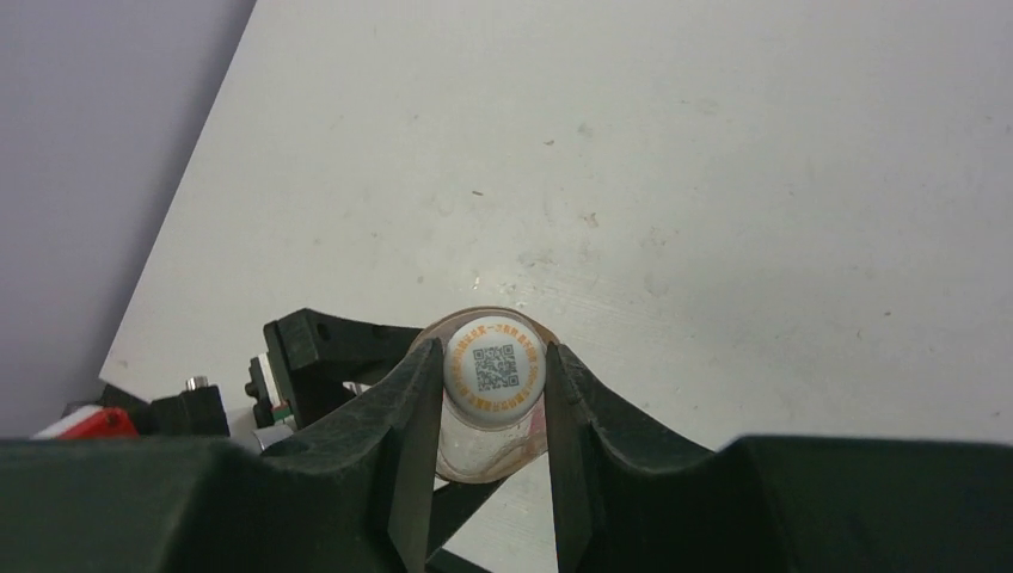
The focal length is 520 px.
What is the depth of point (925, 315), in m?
0.435
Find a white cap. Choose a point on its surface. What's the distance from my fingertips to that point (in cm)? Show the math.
Where the fingertips would meet: pixel (492, 349), depth ≈ 14.9 cm
White cap: pixel (493, 363), depth ≈ 14.5 cm
Ahead = object depth - fingertip depth = 14.5 - 14.9 = -0.4 cm
Right of the fingertips ≈ 0.1 cm
Down from the fingertips ≈ 0.4 cm
Total distance = √(ahead² + right² + down²) = √((-0.4)² + 0.1² + 0.4²) = 0.6 cm
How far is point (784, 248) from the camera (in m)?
0.472
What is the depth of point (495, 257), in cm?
53.8
